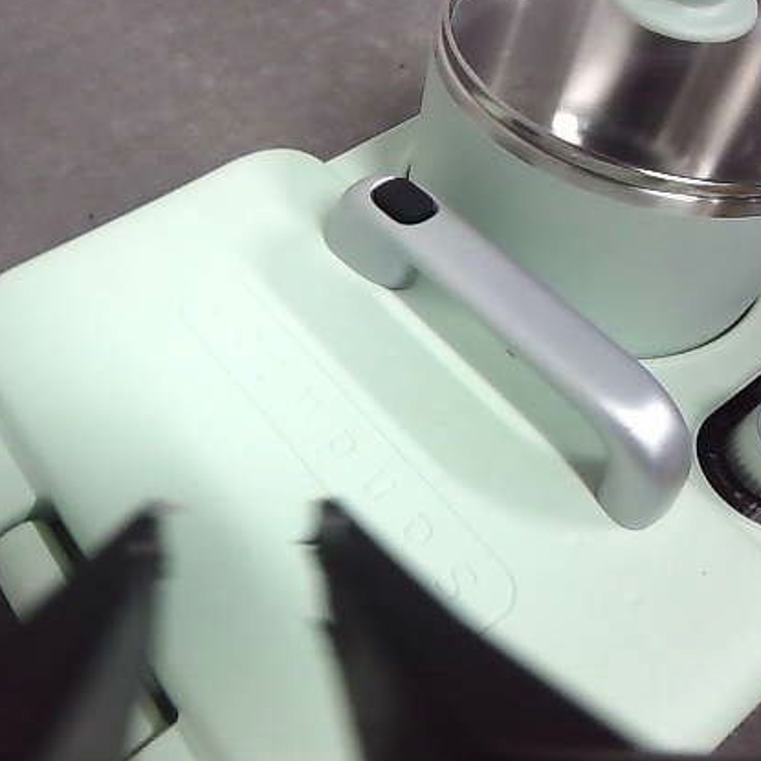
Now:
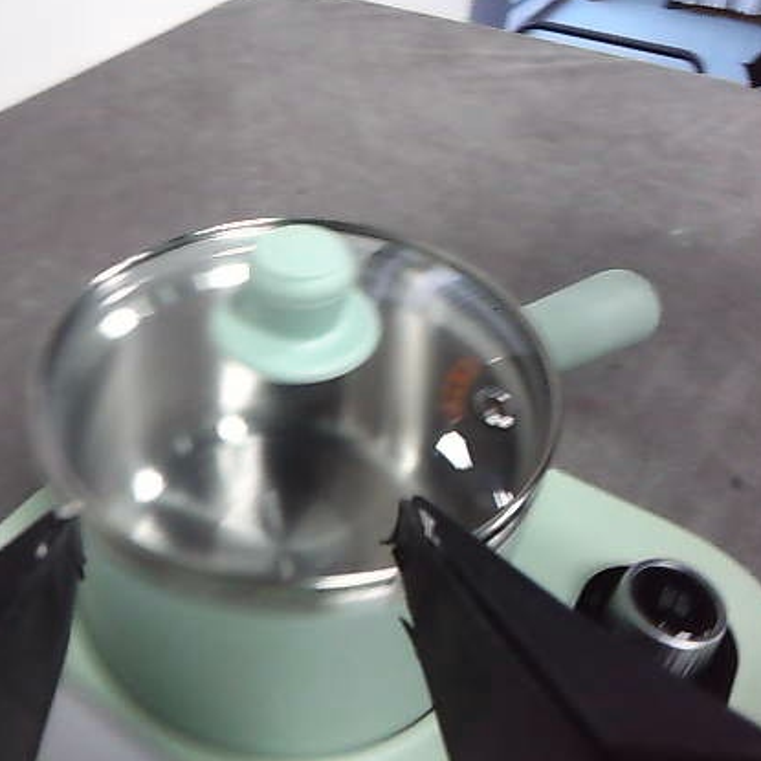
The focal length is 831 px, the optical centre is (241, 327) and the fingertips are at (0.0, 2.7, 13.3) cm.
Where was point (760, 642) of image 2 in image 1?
out of view
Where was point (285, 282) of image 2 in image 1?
out of view
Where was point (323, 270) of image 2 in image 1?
out of view
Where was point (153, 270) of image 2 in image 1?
out of view
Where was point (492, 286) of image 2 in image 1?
out of view
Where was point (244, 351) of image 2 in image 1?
[638, 6]
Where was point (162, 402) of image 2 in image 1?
[523, 71]
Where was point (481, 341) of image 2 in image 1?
out of view
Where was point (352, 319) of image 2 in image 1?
[737, 1]
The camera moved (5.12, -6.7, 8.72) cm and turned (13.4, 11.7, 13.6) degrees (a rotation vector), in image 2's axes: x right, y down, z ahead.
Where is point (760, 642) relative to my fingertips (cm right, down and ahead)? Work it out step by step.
In image 1: out of view, so can't triangulate
Depth by eye ≈ 28.5 cm
Right of the camera = (x − centre x) × depth / focal length = (760 − 241) × 28.5 / 831 = 17.8 cm
Down from the camera = (y − centre y) × depth / focal length = (642 − 327) × 28.5 / 831 = 10.8 cm
From the fingertips = (right, down, depth) − fingertips = (17.8, 10.8, 28.5) − (0.0, 2.7, 13.3) = (17.8, 8.1, 15.2) cm
If I closed now, would that point be between the fingertips? no
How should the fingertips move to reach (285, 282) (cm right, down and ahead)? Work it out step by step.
In image 1: out of view, so can't triangulate
Depth by eye ≈ 22.9 cm
Right of the camera = (x − centre x) × depth / focal length = (285 − 241) × 22.9 / 831 = 1.2 cm
Down from the camera = (y − centre y) × depth / focal length = (282 − 327) × 22.9 / 831 = -1.2 cm
From the fingertips = (right, down, depth) − fingertips = (1.2, -1.2, 22.9) − (0.0, 2.7, 13.3) = (1.2, -3.9, 9.6) cm
If I closed now, would that point be between the fingertips? no
